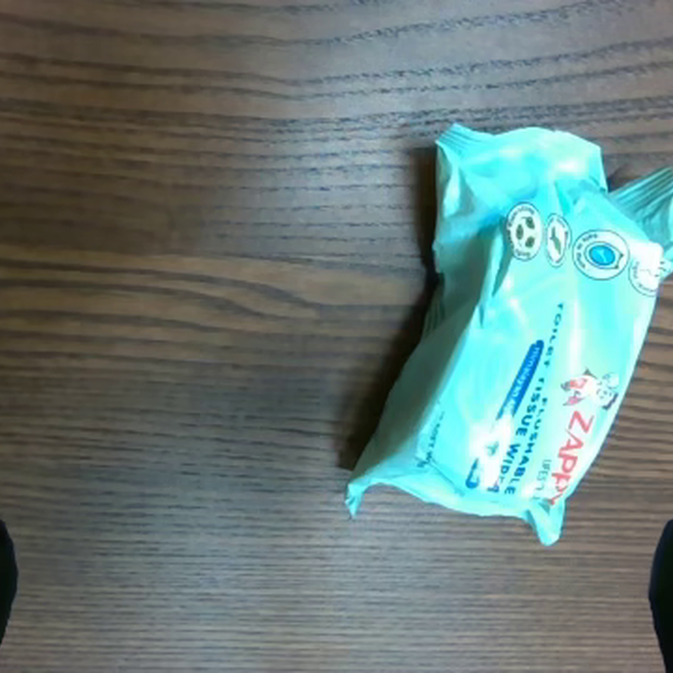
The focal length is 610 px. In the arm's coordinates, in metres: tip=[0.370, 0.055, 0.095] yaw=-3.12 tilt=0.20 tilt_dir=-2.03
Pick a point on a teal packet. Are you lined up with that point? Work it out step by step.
Teal packet: at (558, 251)
Where the gripper would land: (289, 354)
Error right in the picture: about 0.069 m
Error up in the picture: about 0.038 m
Picture right, in the arm's axes = (cos(yaw), sin(yaw)) = (cos(-3.12), sin(-3.12)) = (-1.000, -0.022)
Picture up, in the arm's axes = (-sin(yaw), cos(yaw)) = (0.022, -1.000)
Move = error right * picture right + error up * picture up = 0.069 * (-1.000, -0.022) + 0.038 * (0.022, -1.000) = (-0.068, -0.040) m
Target = tip + move = (0.370, 0.055) + (-0.068, -0.040) = (0.302, 0.015) m
Length of the move = sqrt((-0.068)^2 + (-0.040)^2) = 0.079 m
Lined up (within 0.02 m)? 0.079 >= 0.02, so no
